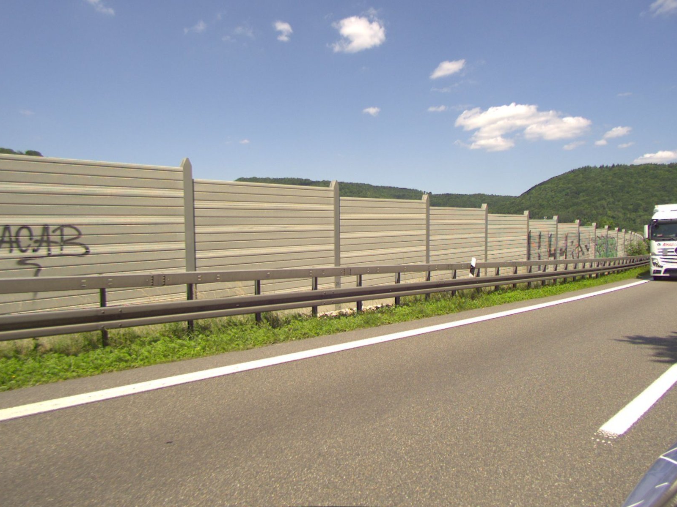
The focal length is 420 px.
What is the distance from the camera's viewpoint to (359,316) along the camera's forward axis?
8.95 metres

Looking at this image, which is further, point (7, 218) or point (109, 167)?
point (109, 167)

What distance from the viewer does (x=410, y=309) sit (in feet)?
32.2

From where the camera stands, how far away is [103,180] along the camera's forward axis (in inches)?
291

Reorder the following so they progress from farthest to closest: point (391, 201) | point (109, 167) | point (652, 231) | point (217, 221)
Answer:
point (652, 231) > point (391, 201) > point (217, 221) > point (109, 167)

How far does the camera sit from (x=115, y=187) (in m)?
7.54

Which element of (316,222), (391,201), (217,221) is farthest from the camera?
(391,201)

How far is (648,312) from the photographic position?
10.2 m

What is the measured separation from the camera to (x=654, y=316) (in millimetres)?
9626

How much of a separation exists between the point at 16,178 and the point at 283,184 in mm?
5050

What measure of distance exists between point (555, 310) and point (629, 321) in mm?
1782

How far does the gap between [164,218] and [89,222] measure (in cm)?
130

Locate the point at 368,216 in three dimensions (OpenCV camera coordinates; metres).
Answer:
(0.84, -1.03, 11.90)

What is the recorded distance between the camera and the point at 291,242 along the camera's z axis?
10.1 m

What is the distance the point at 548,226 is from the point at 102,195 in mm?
19807

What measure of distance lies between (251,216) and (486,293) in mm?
7582

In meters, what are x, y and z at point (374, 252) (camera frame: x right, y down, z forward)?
(1.04, -0.02, 12.10)

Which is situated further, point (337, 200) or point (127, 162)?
point (337, 200)

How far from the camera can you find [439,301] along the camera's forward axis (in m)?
10.8

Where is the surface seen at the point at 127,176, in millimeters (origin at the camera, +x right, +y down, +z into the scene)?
(-3858, -1352, 7651)

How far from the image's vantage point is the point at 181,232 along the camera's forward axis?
8.35m

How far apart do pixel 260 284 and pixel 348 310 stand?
210 centimetres

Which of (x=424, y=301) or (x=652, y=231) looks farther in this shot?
(x=652, y=231)
